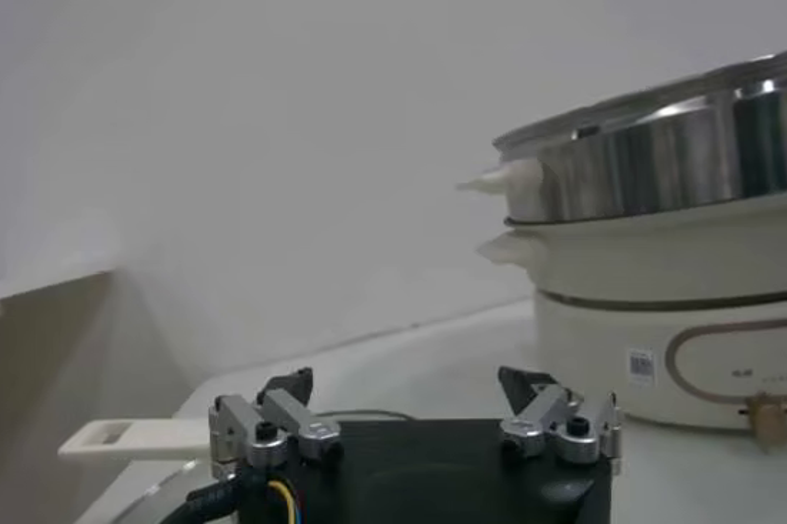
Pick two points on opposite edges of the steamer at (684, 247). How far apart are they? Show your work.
Physical span ≈ 21.2 cm
Edges: (641, 91), (735, 428)
Span in pixels = √((735 − 641)² + (428 − 91)²) = 350 px
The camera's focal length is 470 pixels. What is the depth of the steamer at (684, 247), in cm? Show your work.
Depth = focal length × physical span / span in pixels = 470 × 21.2 / 350 = 28.5 cm
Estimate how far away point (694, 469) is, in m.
0.28
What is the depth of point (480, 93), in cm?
67.1
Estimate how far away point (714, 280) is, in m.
0.28
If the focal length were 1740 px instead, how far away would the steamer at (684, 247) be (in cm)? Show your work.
Depth = focal length × physical span / span in pixels = 1740 × 21.2 / 350 = 105.4 cm
